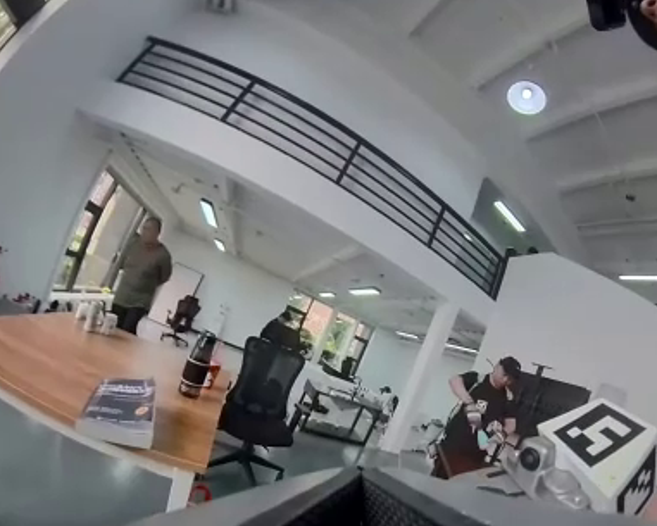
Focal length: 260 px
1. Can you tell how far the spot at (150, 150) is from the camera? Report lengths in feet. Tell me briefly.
Depth: 11.8 ft.
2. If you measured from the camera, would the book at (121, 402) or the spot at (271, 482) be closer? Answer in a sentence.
The book at (121, 402) sits closer.
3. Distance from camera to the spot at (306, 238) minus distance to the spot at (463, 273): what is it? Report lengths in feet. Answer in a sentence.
The gap is 3.2 ft.
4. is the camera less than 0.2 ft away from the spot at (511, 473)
No
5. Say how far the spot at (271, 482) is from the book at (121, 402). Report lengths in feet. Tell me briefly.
5.1 ft
